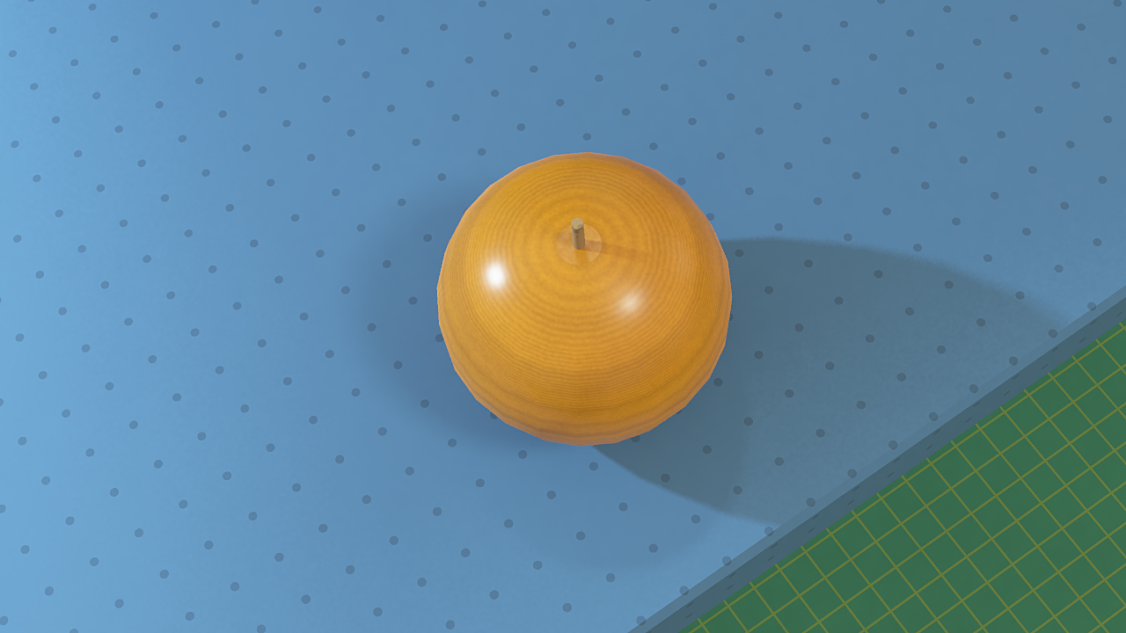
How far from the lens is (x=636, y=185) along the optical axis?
374 millimetres

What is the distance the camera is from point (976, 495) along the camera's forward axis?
3.496ft

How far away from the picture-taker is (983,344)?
1.363 feet

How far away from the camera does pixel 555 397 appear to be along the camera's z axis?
36.8 cm

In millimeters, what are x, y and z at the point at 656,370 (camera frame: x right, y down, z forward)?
(19, 11, 368)

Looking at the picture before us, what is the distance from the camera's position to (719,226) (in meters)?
0.430

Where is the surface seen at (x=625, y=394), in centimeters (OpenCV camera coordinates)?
(1.3, 1.6, 36.8)

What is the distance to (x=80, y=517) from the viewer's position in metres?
0.410

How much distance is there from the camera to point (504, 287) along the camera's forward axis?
0.366m

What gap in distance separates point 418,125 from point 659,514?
11.7 centimetres

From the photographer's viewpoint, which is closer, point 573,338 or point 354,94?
point 573,338

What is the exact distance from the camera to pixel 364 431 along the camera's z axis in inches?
16.33

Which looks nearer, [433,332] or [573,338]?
[573,338]

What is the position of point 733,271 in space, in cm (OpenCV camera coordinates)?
(4.1, -1.1, 42.5)

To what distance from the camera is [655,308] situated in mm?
364

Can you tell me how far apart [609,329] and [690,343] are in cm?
1.9

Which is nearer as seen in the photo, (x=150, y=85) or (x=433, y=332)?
(x=433, y=332)

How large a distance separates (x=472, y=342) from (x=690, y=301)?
0.152ft

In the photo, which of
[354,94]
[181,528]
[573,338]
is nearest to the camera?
[573,338]

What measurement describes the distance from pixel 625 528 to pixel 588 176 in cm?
8.3

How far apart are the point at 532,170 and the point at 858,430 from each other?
0.098m

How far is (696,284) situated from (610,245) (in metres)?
0.020

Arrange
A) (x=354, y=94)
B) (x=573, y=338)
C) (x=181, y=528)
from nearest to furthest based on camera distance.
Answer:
(x=573, y=338)
(x=181, y=528)
(x=354, y=94)
